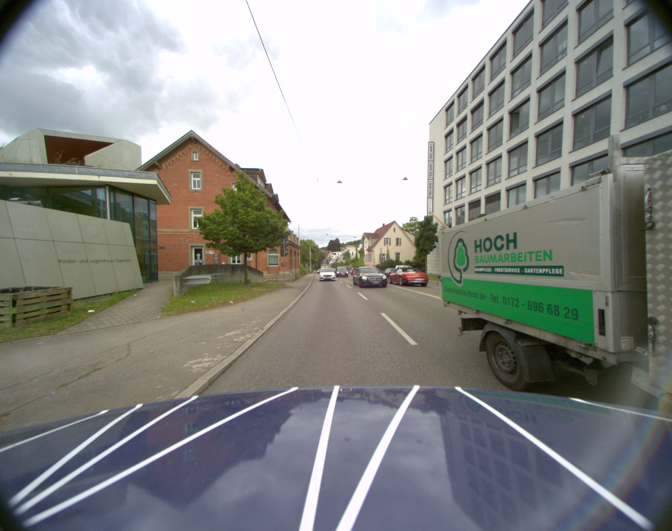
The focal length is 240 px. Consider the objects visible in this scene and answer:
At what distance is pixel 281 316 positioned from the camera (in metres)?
7.89

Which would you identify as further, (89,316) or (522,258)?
(89,316)

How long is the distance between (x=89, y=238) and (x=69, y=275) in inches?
67.5

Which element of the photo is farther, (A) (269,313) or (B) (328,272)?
(B) (328,272)

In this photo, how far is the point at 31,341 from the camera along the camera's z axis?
5077mm

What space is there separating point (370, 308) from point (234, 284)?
12.3 m

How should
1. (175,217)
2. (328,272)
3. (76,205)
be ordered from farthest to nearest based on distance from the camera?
(328,272) → (175,217) → (76,205)

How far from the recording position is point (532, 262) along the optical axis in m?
2.30

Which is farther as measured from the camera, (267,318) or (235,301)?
(235,301)

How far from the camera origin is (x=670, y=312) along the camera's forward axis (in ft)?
4.59

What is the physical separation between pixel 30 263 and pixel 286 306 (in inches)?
306

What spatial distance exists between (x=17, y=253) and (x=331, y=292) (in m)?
12.1

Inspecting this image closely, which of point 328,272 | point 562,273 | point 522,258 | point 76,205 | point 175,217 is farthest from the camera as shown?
point 328,272

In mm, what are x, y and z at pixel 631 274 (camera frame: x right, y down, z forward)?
(1962, 45, 1573)

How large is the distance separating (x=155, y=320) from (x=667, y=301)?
9443 mm

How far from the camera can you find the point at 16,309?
5.49m

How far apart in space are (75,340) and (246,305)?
4992mm

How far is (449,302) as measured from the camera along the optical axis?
148 inches

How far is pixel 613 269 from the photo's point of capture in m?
1.68

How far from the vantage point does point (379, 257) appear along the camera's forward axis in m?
55.9

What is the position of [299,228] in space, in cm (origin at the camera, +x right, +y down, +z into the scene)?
(-760, -810, 4785)

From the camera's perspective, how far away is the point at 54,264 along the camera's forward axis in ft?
25.2

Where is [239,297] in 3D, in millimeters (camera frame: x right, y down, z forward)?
(-4942, 1455, 11891)
